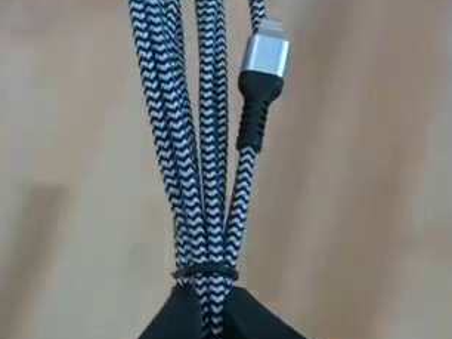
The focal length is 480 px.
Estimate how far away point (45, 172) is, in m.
0.288
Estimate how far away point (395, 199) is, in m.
0.235
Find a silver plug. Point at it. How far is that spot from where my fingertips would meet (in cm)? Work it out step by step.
Where the fingertips would meet: pixel (211, 313), depth ≈ 11.0 cm
Silver plug: pixel (262, 59), depth ≈ 11.9 cm
Ahead = object depth − fingertip depth = 11.9 − 11.0 = 0.9 cm
Right of the fingertips ≈ 1.4 cm
Down from the fingertips ≈ -6.2 cm
Distance = √(ahead² + right² + down²) = √(0.9² + 1.4² + (-6.2)²) = 6.4 cm
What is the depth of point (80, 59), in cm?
31.0
